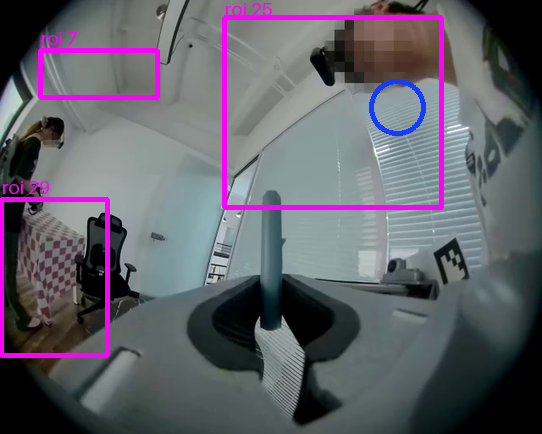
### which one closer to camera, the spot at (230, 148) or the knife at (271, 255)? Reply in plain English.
Going with the knife at (271, 255).

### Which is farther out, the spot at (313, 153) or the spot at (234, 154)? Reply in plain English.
The spot at (234, 154), by depth.

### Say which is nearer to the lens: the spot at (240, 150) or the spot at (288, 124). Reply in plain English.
That would be the spot at (288, 124).

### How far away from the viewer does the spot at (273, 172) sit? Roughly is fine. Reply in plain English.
That's 4 ft.

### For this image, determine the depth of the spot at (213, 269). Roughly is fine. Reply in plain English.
7 ft, roughly.

